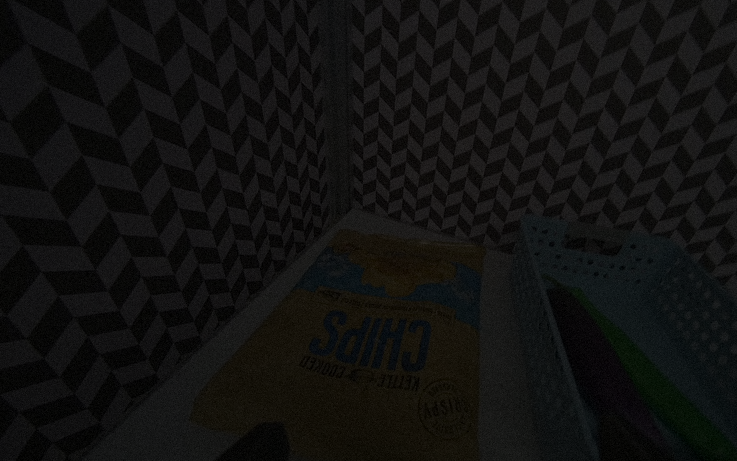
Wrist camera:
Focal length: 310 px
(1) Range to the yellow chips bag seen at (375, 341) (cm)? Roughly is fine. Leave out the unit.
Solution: 30
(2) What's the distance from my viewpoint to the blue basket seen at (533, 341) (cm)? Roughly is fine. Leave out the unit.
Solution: 29
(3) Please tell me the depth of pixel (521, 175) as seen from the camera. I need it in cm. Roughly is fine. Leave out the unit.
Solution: 44
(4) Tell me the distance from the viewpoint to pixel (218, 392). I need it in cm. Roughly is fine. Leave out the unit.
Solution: 26
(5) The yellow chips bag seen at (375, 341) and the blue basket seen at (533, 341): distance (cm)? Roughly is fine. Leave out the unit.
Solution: 16
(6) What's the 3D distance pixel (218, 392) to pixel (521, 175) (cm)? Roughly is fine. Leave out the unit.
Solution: 44
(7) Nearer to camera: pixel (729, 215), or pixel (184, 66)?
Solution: pixel (184, 66)
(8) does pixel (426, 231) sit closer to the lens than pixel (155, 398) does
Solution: no
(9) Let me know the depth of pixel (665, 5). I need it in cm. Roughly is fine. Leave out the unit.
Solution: 30
